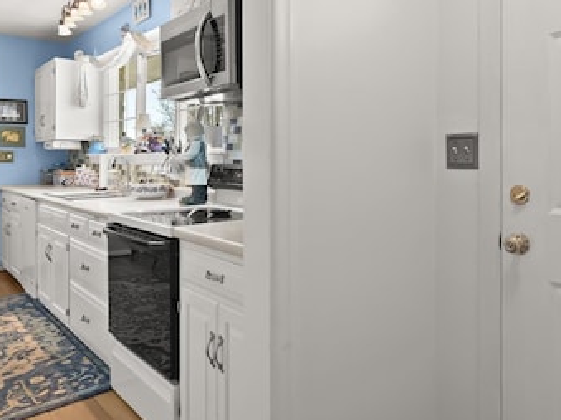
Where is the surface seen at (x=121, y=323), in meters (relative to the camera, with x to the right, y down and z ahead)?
(-0.70, 0.50, 2.42)

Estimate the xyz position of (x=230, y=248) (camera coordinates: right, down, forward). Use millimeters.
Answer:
(-141, 112, 1554)

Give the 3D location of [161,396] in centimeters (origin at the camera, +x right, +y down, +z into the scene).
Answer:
(-46, 73, 214)

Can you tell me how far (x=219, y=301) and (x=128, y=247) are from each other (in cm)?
75

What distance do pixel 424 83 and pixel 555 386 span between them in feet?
3.41

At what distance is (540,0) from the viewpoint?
4.29 ft

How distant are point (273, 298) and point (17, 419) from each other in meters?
1.78

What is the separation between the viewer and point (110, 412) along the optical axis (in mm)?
2498

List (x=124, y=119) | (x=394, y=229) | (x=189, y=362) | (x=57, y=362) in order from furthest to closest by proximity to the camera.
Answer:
(x=124, y=119) > (x=57, y=362) > (x=189, y=362) > (x=394, y=229)

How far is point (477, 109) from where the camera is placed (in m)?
1.50

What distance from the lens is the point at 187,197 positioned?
3.02m

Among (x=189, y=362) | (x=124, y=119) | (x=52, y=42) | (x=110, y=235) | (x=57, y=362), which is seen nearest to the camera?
(x=189, y=362)

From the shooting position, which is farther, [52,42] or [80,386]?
[52,42]

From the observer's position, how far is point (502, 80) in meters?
1.43

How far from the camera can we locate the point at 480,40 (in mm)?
1453

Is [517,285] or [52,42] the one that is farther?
[52,42]

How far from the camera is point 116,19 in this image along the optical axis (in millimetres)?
4419

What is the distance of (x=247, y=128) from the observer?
4.44 feet

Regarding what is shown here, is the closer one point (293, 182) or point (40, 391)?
point (293, 182)

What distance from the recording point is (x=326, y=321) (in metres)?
1.42

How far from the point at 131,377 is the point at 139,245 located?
66cm

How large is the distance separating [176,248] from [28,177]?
14.7 feet

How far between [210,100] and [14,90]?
387 centimetres
